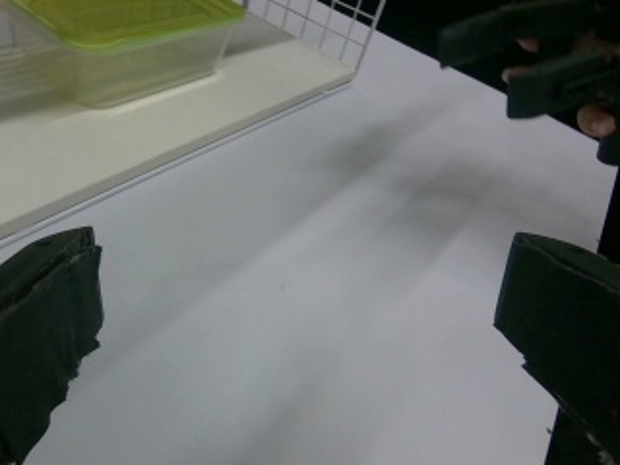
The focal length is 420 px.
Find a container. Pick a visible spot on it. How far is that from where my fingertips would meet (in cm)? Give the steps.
Where the fingertips would meet: pixel (295, 260), depth ≈ 11.4 cm
Container: pixel (115, 51), depth ≈ 24.5 cm
Forward = object depth - fingertip depth = 24.5 - 11.4 = 13.1 cm
Right of the fingertips ≈ -9.4 cm
Down from the fingertips ≈ -11.4 cm
Distance = sqrt(forward^2 + right^2 + down^2) = sqrt(13.1^2 + (-9.4)^2 + (-11.4)^2) = 19.7 cm
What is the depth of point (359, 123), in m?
0.37
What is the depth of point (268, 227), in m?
0.26
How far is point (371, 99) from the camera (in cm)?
41.2
